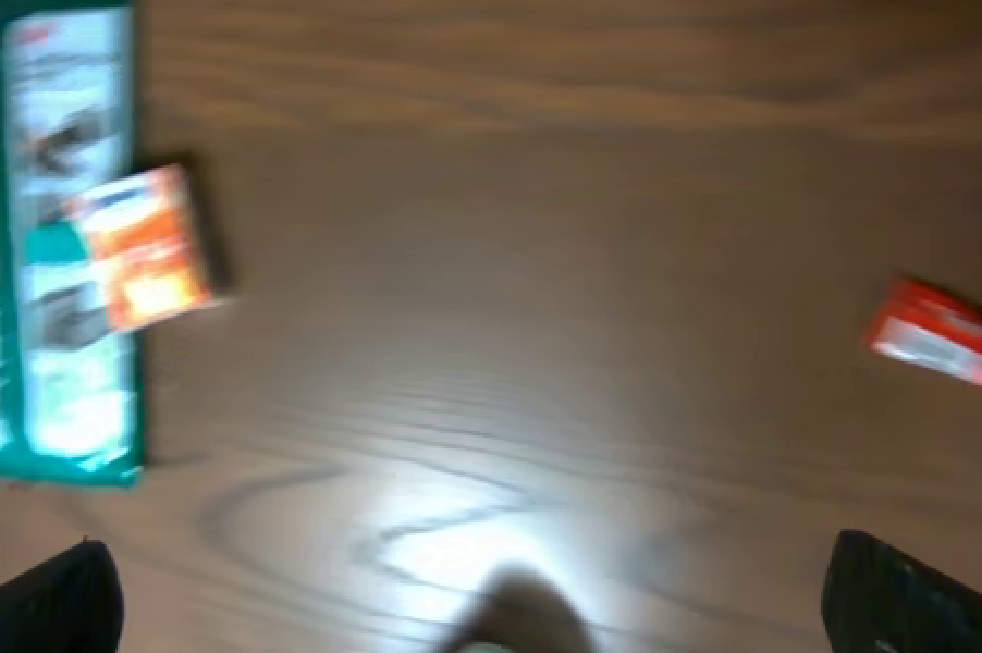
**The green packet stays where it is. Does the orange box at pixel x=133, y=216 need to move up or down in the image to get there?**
Up.

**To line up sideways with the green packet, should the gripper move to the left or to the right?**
Left.

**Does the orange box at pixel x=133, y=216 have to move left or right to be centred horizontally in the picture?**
Right.

